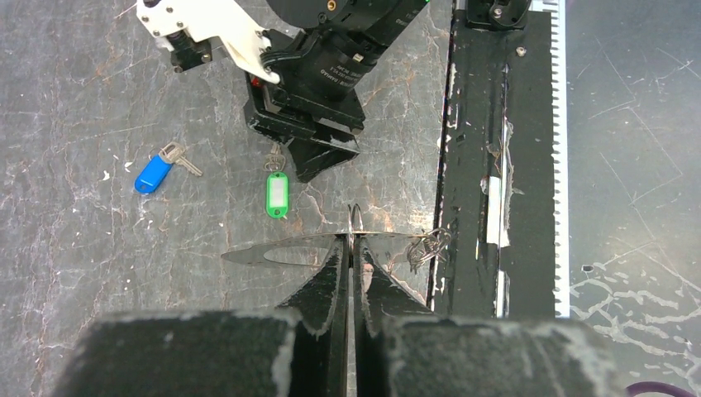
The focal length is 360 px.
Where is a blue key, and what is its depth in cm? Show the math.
Position in the image: (154, 173)
Endpoints: (139, 192), (163, 161)
Apparent size = √((163 − 139)² + (192 − 161)²) = 39 px
Physical size ≈ 4.0 cm
Depth = focal length × physical size / apparent size = 360 × 4.0 / 39 = 36.9 cm
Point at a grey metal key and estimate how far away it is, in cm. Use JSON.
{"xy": [171, 153], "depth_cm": 38.1}
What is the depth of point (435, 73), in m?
0.41
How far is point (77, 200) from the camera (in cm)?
37.2
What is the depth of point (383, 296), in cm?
8.6
